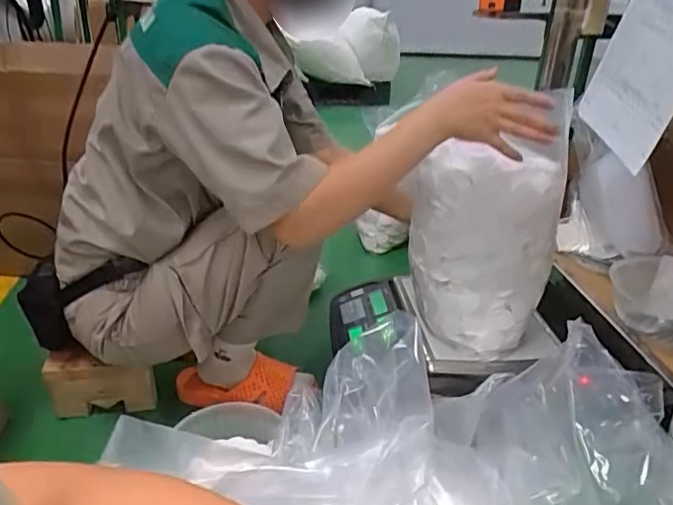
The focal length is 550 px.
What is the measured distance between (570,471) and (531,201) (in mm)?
358

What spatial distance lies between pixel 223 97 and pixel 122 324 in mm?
364

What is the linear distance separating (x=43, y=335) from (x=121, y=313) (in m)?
0.243

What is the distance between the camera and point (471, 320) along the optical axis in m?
0.868

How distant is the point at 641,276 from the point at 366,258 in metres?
0.726

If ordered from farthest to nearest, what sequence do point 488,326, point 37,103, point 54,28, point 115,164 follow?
point 54,28 > point 37,103 > point 488,326 > point 115,164

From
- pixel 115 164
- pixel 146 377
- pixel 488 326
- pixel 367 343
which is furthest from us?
pixel 146 377

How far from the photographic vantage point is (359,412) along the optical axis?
601mm

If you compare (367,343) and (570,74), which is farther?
(570,74)

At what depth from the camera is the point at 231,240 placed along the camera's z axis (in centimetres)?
73.8

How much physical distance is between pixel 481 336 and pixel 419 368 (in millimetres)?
309

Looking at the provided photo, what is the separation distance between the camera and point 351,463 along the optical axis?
539mm

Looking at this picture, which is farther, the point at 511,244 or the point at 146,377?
the point at 146,377

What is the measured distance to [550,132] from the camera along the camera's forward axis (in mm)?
684

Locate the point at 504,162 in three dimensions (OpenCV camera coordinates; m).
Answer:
(0.242, -0.129, 0.798)

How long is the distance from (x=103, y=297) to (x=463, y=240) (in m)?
0.538

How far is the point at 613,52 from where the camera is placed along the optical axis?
83.8 cm

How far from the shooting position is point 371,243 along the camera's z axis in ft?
4.976

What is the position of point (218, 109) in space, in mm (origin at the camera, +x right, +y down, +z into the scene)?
(-140, -169, 655)

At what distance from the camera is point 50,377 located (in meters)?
0.921

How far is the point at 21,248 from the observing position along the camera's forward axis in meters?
1.088

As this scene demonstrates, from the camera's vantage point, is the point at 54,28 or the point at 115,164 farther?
the point at 54,28

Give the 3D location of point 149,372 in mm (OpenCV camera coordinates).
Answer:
(-325, 209, 964)
